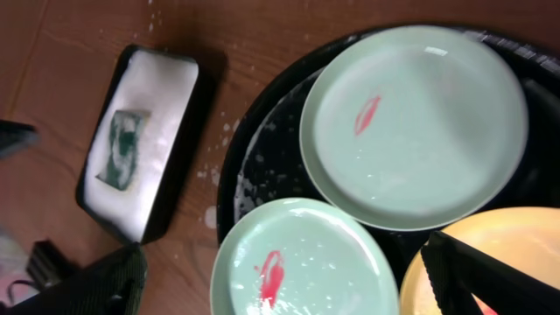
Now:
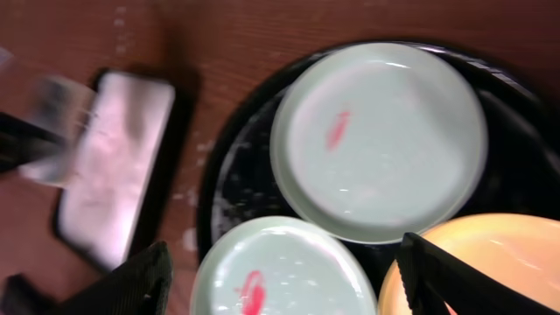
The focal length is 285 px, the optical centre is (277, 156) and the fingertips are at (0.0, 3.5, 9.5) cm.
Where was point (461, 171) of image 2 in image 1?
[498, 162]
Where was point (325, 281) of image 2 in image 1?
[345, 264]
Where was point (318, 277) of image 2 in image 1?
[338, 261]
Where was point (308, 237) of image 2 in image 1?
[330, 220]
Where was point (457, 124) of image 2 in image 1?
[496, 115]
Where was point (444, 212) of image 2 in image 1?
[477, 204]
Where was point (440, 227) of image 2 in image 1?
[471, 218]
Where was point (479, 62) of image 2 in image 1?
[527, 48]
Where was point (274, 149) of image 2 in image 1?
[300, 131]
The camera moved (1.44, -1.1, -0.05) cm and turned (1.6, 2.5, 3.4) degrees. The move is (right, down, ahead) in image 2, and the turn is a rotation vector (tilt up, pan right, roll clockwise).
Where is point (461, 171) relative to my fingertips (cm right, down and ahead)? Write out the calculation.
Match in image 1: (498, 162)
Lens distortion: small
Corrected for the turn = (498, 162) rotated by (-1.6, -2.5, -3.4) degrees = (479, 157)
Parallax in x = 479 - 461 = 18 px
Pixels from centre = 479 - 277 = 202 px
Depth = (focal length * move right - pixels from centre * move ahead) / parallax = (285 * 1.44 - 202 * (-0.05)) / 18 = (410.4 - (-10.1)) / 18 = 420.5 / 18 = 23.4 cm
Right of the camera: about 15.3 cm
Down from the camera: about 1.2 cm
Offset = (right, down, depth) - fingertips = (15.3, 1.2, 23.4) - (0.0, 3.5, 9.5) = (15.3, -2.3, 13.9) cm
Between the fingers? no
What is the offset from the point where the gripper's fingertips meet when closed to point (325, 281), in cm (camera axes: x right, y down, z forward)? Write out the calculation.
Match in image 1: (345, 264)
Lens distortion: small, but the point shifts too little to triangulate reliably
Depth by eye: about 26.7 cm
Right of the camera = (x - centre x) * depth / focal length = (325 - 277) * 26.7 / 285 = 4.5 cm
Down from the camera = (y - centre y) * depth / focal length = (281 - 156) * 26.7 / 285 = 11.7 cm
Offset = (right, down, depth) - fingertips = (4.5, 11.7, 26.7) - (0.0, 3.5, 9.5) = (4.5, 8.2, 17.2) cm
Between the fingers? no
